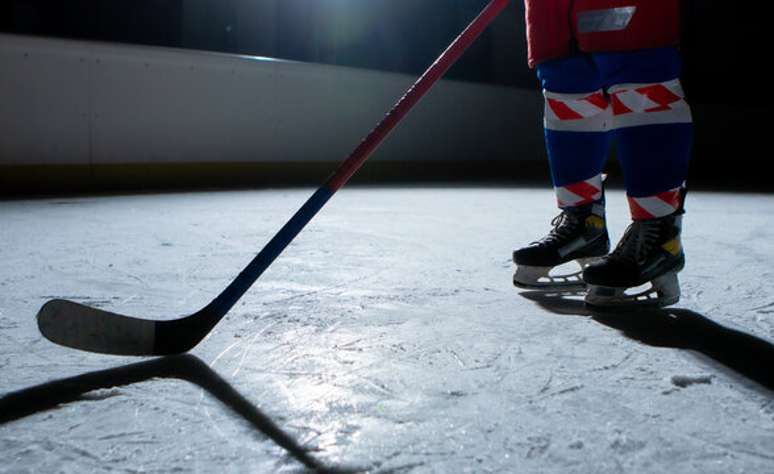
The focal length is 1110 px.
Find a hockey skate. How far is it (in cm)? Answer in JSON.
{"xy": [564, 250], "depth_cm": 254.5}
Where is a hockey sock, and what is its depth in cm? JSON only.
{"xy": [652, 145], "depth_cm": 230.0}
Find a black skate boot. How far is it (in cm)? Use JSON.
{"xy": [640, 266], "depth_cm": 229.5}
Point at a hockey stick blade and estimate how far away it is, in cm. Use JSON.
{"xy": [117, 331], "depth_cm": 200.0}
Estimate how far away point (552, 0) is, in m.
2.464
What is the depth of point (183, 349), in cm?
201.8
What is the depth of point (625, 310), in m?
2.345
